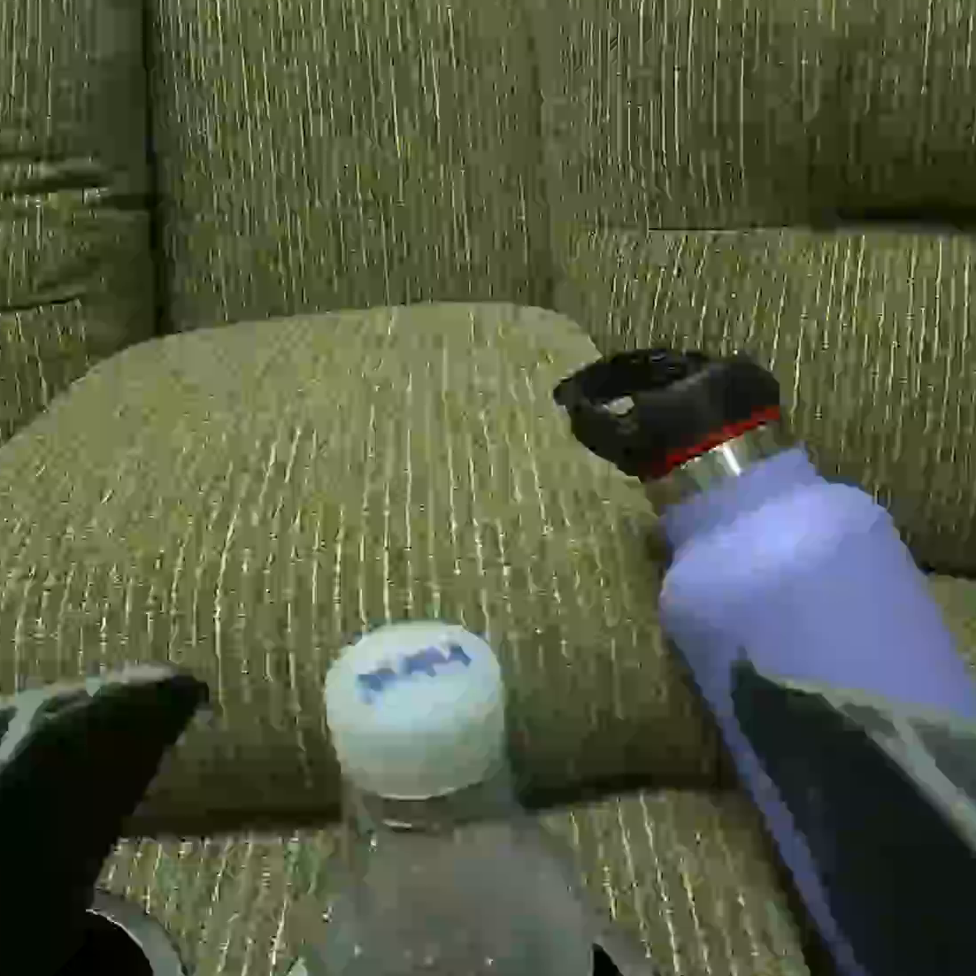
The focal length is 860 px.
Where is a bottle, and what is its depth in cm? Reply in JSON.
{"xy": [456, 946], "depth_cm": 16.7}
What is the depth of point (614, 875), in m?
0.255
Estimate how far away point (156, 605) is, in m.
0.276
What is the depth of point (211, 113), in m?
0.616
